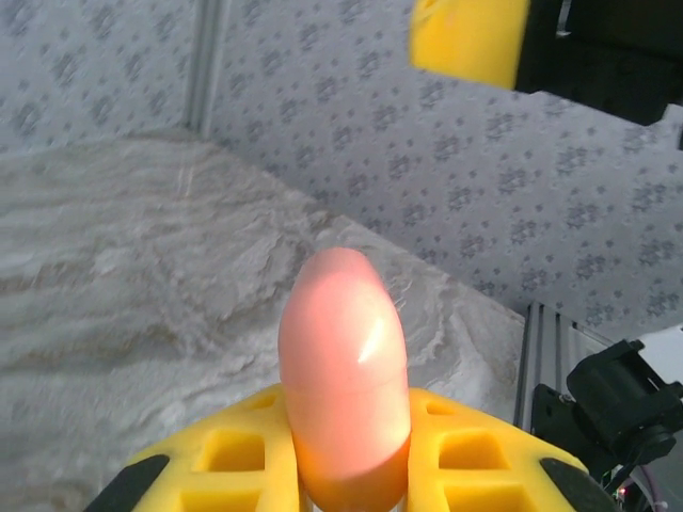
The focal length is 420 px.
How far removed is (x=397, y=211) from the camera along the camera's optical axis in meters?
0.74

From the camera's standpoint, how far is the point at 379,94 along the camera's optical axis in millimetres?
656

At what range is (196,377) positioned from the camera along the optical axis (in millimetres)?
380

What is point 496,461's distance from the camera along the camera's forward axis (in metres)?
0.06

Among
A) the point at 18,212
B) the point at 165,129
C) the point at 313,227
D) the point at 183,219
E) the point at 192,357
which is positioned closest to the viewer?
the point at 192,357

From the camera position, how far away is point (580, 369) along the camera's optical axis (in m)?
0.36

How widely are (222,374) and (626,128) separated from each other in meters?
0.60

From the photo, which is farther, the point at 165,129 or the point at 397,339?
the point at 165,129

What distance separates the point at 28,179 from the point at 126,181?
0.366 feet

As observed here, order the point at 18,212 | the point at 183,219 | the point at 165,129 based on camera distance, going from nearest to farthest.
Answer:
the point at 18,212 → the point at 183,219 → the point at 165,129

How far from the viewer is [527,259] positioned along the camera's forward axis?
689mm

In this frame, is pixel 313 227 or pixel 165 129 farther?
pixel 165 129

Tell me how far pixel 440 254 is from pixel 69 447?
0.60 meters

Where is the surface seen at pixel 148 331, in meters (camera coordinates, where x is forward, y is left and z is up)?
(0.401, 0.183, -0.072)

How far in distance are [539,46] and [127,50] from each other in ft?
2.24

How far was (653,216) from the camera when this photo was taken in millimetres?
597

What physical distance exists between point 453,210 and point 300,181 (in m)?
0.28

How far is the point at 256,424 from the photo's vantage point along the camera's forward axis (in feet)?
0.23

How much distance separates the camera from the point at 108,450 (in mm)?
306

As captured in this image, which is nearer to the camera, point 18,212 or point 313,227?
point 18,212

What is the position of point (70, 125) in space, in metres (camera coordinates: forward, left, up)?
(0.626, 0.406, 0.198)

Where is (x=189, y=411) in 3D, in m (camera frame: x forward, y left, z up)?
(0.351, 0.127, -0.131)

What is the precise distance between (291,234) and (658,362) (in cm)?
45.0
